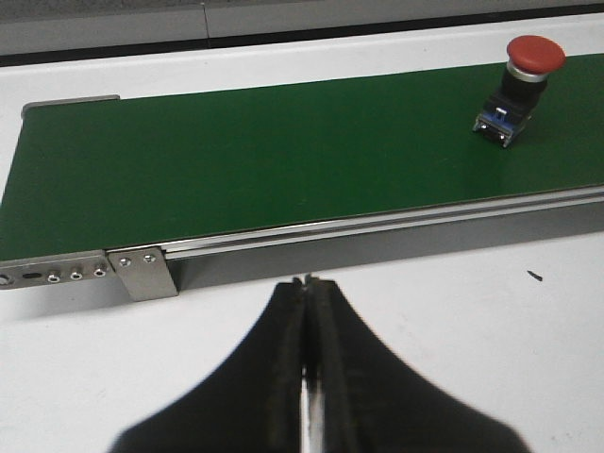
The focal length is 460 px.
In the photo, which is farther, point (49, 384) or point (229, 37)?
point (229, 37)

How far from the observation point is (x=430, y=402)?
0.209 ft

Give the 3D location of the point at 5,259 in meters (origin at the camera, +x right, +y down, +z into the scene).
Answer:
(-0.189, 0.034, 0.296)

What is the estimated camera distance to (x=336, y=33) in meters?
0.58

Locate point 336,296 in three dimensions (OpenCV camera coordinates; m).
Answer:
(0.008, 0.020, 0.103)

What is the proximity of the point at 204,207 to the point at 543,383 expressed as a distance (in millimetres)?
267

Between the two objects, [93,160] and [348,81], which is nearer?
[93,160]

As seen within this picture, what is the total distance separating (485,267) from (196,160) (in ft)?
0.81

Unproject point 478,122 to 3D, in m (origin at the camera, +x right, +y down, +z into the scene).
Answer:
(0.136, -0.065, 0.362)

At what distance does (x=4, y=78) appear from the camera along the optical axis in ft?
1.67

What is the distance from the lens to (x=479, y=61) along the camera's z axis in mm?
544

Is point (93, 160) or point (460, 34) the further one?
point (460, 34)

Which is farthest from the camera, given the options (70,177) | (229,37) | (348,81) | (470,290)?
(229,37)

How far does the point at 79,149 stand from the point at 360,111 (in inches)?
8.83

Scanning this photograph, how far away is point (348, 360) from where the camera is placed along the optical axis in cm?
7.5

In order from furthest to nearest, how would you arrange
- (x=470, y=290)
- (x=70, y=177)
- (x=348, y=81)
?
(x=348, y=81) → (x=470, y=290) → (x=70, y=177)

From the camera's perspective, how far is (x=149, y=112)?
383 mm

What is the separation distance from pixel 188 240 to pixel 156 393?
0.348 feet

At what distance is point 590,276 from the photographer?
378mm

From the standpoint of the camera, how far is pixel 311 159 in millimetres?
354

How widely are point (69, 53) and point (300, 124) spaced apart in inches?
12.72

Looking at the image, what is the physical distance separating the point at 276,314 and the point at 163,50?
1.699 ft

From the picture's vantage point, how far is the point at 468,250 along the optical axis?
39.2cm
